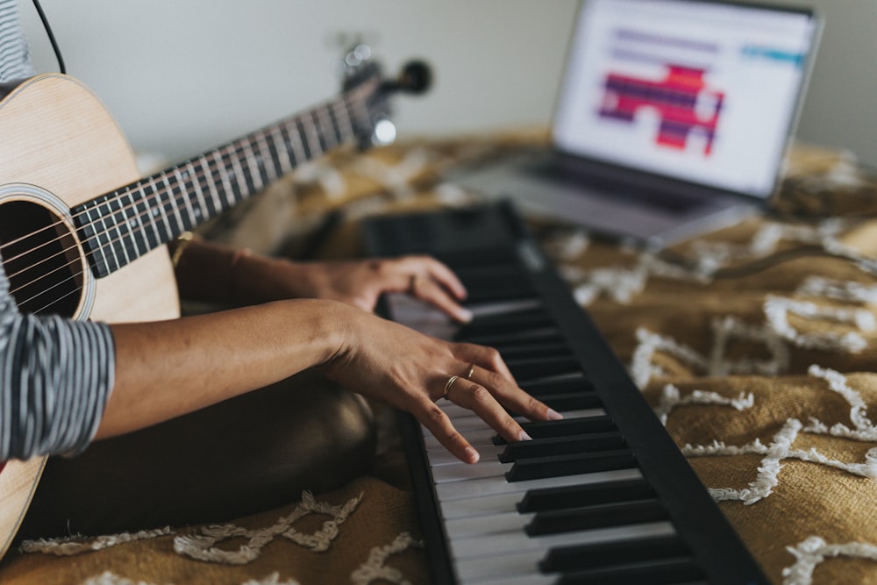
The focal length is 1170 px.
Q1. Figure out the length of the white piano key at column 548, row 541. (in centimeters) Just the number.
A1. 13.7

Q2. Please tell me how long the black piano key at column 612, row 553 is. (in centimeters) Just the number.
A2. 8.9

